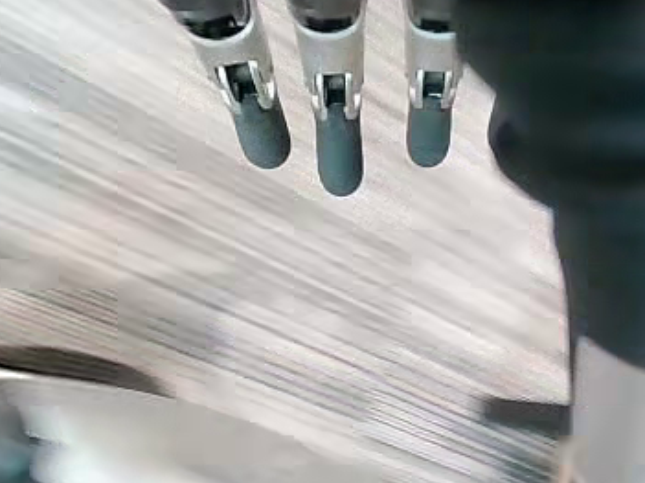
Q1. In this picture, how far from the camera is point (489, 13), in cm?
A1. Estimated at 5.3 centimeters.

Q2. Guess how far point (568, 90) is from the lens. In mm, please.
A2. It's roughly 50 millimeters from the lens.

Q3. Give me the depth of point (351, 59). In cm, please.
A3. Maybe 14.5 centimeters.

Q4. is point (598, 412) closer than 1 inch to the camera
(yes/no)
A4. No

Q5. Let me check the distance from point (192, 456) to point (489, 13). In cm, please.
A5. The distance is about 19.0 centimeters.

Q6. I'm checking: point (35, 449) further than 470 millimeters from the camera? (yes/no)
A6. No

